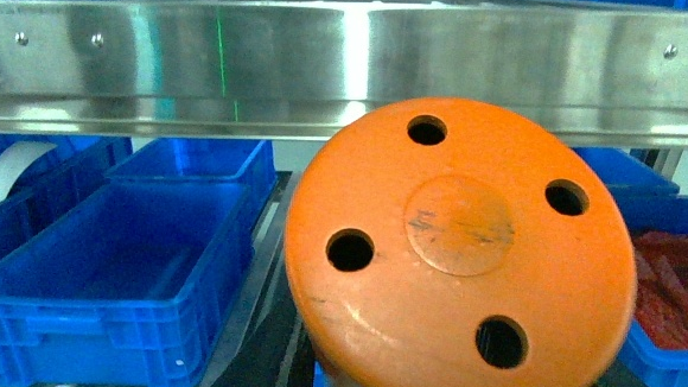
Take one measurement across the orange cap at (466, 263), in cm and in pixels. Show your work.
Physical span ~ 4.8 cm
Edge pixels: (302, 182), (621, 341)
Apparent span = sqrt((621 - 302)**2 + (341 - 182)**2) = 356 px
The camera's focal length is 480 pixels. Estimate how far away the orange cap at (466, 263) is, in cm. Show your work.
Distance = focal length * physical span / apparent span = 480 * 4.8 / 356 = 6.5 cm
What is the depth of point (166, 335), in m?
0.649
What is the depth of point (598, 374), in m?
0.064
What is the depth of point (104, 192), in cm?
98.0
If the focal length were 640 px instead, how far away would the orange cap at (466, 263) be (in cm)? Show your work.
Distance = focal length * physical span / apparent span = 640 * 4.8 / 356 = 8.6 cm
